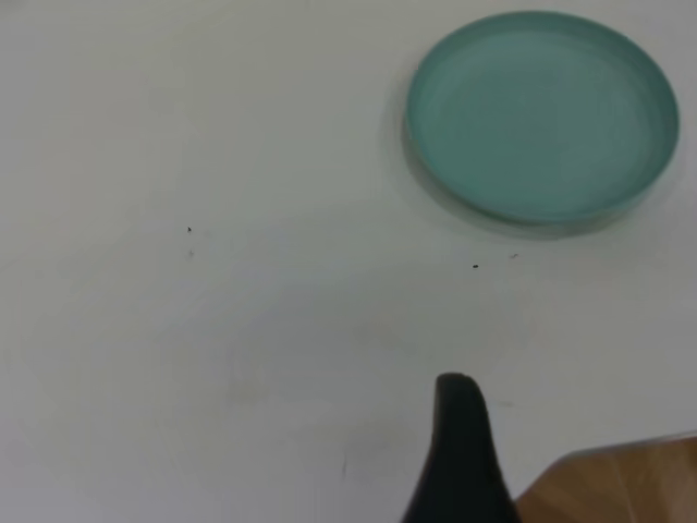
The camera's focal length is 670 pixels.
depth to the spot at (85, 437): 434 mm
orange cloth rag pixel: Not visible
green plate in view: Yes
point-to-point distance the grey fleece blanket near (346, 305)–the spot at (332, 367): Grey fleece blanket not visible
